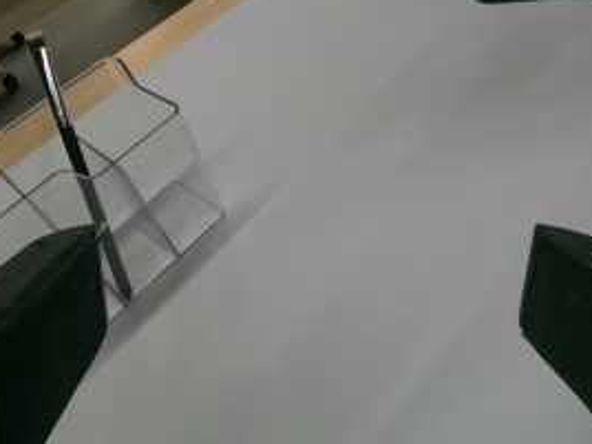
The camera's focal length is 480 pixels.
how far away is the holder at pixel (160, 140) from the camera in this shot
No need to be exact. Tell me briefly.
It's roughly 234 mm from the lens.
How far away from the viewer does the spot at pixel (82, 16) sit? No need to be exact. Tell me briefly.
Its depth is about 1904 mm.
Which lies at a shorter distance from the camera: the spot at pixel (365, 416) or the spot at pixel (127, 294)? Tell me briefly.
the spot at pixel (365, 416)
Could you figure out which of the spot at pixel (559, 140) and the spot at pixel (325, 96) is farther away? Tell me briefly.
Probably the spot at pixel (325, 96).
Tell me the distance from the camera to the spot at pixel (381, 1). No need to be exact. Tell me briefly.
It's 425 mm away.
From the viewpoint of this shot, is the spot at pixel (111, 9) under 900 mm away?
No.
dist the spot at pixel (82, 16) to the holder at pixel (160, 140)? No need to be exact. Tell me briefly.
Straight line: 2027 mm.
